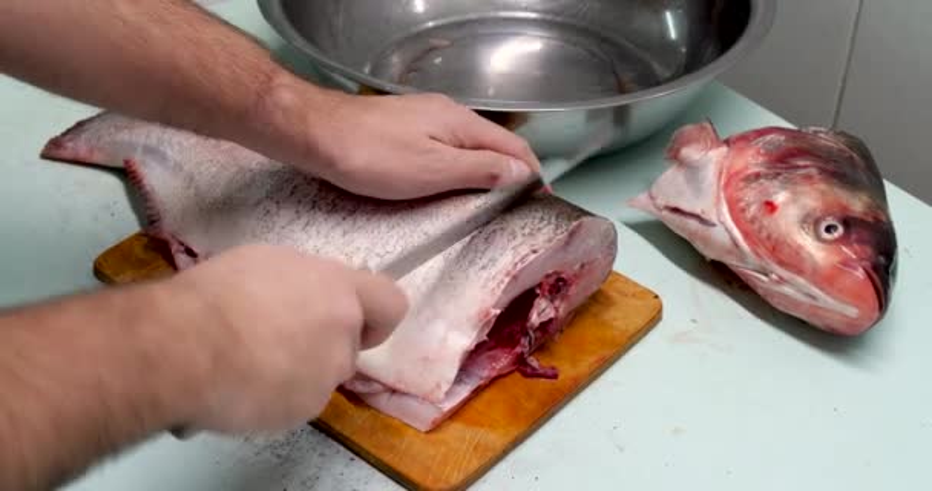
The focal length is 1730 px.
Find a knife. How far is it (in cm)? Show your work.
Pixel: (477, 220)
Edge pixels: (170, 431), (612, 128)
Size in the image = √((612 - 170)² + (431 - 128)²) = 536 px
Physical size ≈ 34.4 cm
Distance from the camera = focal length · physical size / size in the image = 1730 · 34.4 / 536 = 111.0 cm
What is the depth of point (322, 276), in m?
0.923
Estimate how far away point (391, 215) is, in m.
1.110
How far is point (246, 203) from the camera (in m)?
1.136
